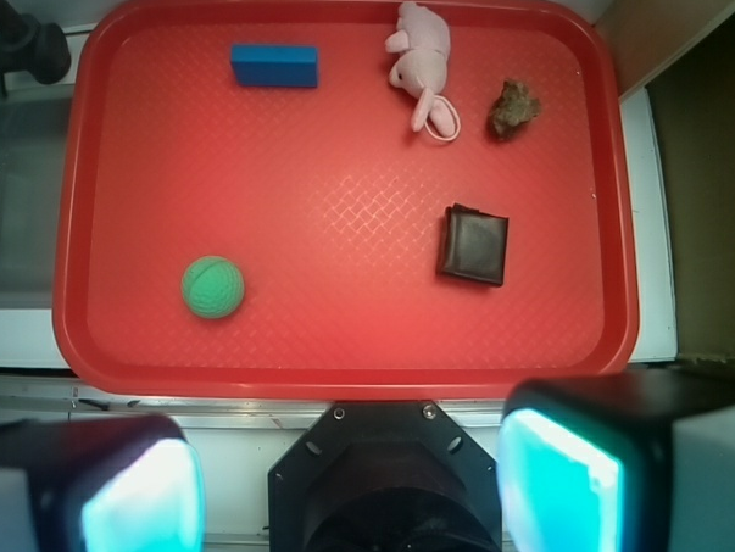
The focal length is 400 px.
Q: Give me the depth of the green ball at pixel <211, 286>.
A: 0.26 m
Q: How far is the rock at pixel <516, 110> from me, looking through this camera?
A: 0.30 m
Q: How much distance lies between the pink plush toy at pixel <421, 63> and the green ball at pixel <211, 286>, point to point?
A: 0.22 m
